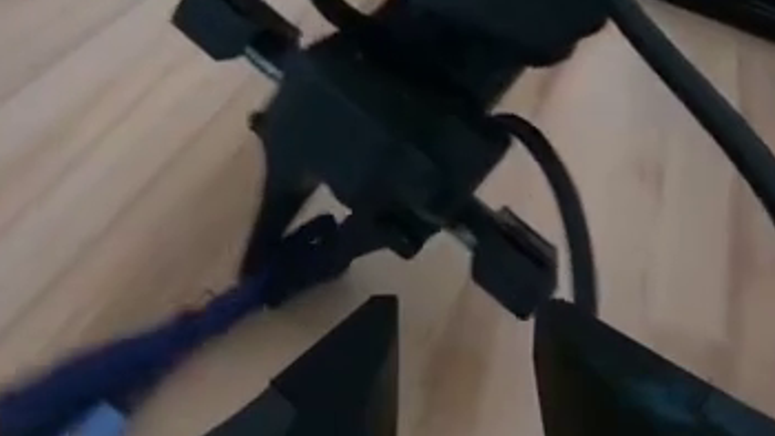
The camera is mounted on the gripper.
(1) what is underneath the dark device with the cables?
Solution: a light wooden surface is underneath it.
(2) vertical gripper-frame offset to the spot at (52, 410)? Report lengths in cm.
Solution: 10.5 cm down
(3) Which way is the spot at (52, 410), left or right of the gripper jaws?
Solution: left
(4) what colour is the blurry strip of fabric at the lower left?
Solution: it's a dark blue-purple colour.
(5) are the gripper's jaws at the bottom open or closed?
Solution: open, with a gap between them
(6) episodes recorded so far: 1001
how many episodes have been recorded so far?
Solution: 1001 episodes
